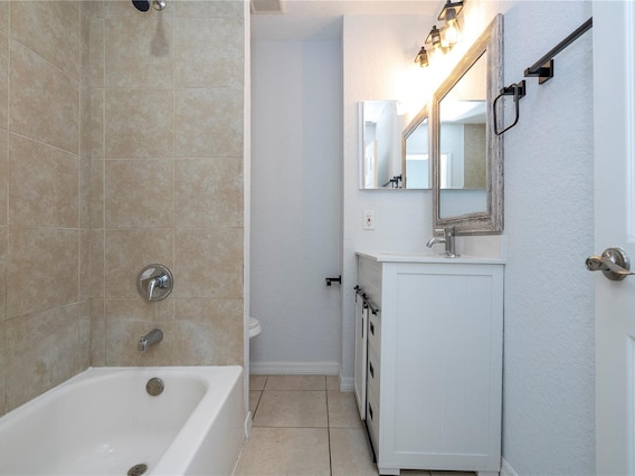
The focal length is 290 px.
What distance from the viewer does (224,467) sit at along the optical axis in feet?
3.57

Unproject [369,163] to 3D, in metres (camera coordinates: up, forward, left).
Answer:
(0.50, 1.98, -0.35)

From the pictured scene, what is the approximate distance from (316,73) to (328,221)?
1.14 meters

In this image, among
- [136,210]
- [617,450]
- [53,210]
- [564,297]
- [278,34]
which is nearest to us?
[617,450]

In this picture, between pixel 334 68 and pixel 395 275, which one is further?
pixel 334 68

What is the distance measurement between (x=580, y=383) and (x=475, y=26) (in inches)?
62.2

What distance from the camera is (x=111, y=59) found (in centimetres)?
137

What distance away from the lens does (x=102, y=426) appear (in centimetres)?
123

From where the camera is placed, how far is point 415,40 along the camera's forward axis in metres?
2.01

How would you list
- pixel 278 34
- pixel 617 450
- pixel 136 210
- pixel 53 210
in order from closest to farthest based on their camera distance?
1. pixel 617 450
2. pixel 53 210
3. pixel 136 210
4. pixel 278 34

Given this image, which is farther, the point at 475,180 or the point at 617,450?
the point at 475,180

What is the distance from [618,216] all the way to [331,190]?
1.71 m

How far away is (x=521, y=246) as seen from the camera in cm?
115

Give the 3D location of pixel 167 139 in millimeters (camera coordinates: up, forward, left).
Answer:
(472, 1376, 718)

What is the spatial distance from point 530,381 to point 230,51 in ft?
6.11

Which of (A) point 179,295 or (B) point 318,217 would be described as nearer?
(A) point 179,295

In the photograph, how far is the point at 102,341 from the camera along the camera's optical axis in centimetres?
139

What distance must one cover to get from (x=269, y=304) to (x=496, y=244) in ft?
5.14

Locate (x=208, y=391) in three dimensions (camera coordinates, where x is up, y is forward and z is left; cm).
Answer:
(-62, 118, 44)

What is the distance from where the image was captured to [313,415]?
5.53 ft

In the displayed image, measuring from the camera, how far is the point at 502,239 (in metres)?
1.26

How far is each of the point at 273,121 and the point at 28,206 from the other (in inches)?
63.1

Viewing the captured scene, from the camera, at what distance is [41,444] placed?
1.04m
